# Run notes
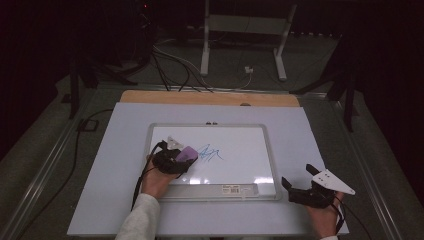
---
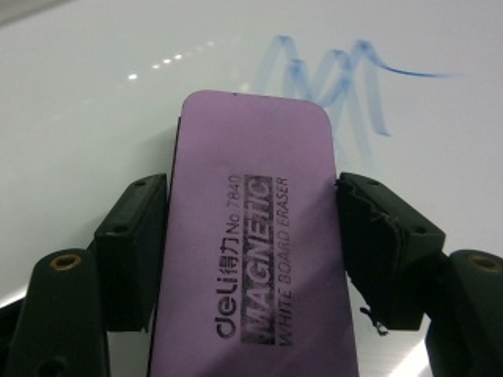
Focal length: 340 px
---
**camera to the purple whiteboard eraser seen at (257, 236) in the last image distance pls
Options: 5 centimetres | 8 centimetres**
8 centimetres

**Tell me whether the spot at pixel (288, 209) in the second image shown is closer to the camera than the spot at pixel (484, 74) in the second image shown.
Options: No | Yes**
Yes

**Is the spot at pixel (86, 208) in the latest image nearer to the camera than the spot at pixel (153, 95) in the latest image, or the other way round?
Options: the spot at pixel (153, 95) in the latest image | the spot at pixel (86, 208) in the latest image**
the spot at pixel (86, 208) in the latest image

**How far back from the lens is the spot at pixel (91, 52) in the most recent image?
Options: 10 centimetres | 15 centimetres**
15 centimetres

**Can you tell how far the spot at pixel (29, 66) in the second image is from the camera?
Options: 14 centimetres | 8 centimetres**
14 centimetres

